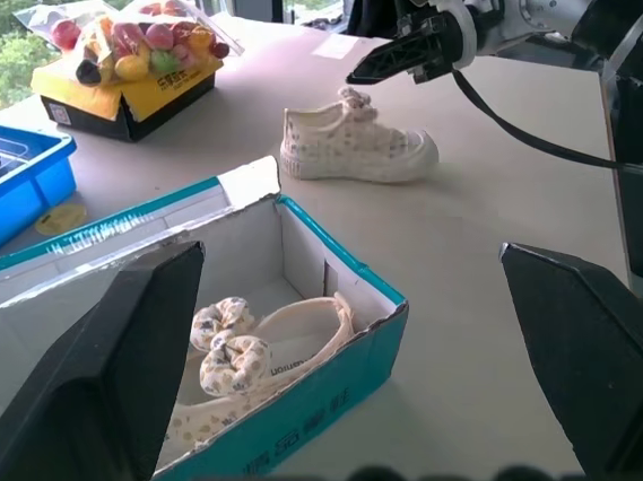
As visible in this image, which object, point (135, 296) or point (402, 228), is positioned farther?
point (402, 228)

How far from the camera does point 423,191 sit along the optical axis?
0.459 meters

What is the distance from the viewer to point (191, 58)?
0.535 m

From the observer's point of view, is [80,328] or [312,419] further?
[312,419]

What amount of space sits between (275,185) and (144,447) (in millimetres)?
265

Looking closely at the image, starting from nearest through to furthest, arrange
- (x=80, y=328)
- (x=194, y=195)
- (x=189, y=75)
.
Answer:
(x=80, y=328), (x=194, y=195), (x=189, y=75)

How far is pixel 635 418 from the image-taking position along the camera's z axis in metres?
0.063

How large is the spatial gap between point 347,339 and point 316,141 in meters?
0.242

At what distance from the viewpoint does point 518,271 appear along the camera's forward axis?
0.097 metres

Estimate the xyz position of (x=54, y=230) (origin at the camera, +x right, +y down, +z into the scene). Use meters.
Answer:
(-0.248, -0.009, 0.407)

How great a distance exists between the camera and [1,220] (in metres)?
0.379

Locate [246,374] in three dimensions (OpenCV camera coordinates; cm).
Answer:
(-4.0, 7.2, 23.8)

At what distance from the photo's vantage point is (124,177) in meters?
0.476

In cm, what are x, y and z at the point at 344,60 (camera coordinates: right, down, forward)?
(3.5, -28.8, 70.6)

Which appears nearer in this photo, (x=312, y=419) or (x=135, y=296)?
(x=135, y=296)

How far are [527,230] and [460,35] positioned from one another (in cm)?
18.7

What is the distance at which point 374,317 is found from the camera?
28.2cm

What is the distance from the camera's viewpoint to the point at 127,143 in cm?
52.3

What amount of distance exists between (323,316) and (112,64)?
372 mm

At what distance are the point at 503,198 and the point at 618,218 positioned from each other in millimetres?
108

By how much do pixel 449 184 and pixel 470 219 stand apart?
0.182 ft

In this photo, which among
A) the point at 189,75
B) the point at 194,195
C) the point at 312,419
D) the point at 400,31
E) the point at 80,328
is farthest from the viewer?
the point at 189,75

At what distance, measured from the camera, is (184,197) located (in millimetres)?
327
